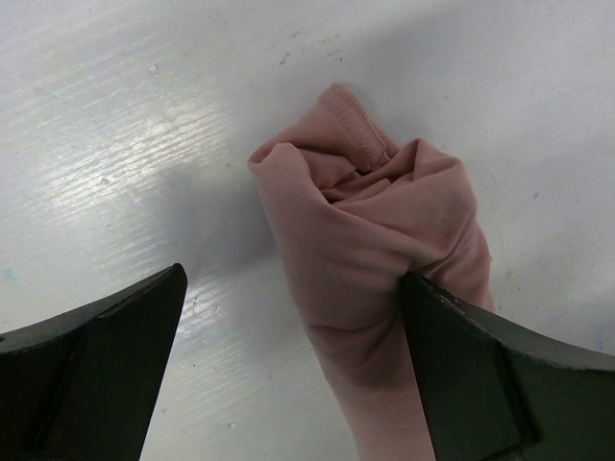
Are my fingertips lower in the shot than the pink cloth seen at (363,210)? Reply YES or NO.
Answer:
YES
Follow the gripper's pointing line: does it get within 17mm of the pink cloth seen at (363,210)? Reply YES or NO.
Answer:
NO
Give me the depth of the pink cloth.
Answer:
approx. 129mm
